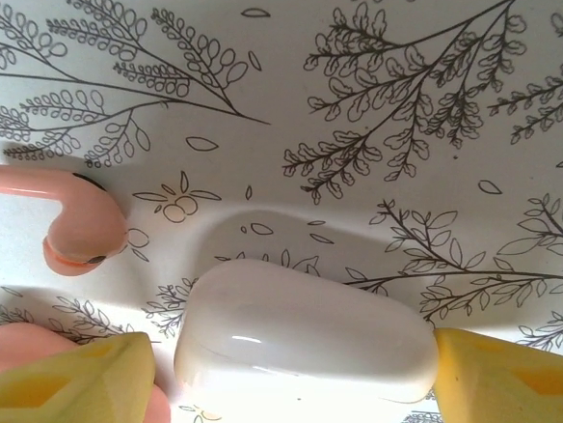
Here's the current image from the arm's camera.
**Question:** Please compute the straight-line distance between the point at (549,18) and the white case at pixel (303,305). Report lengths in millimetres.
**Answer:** Close to 68 millimetres.

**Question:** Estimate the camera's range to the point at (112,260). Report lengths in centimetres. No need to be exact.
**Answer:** That's 10 centimetres.

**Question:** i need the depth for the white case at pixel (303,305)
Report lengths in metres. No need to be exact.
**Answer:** Maybe 0.08 metres.

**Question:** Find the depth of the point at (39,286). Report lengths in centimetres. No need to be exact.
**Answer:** Looks like 10 centimetres.

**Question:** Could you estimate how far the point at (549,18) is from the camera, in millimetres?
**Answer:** I'd say 62 millimetres.

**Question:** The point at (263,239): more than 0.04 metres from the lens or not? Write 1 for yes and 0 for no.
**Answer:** 1

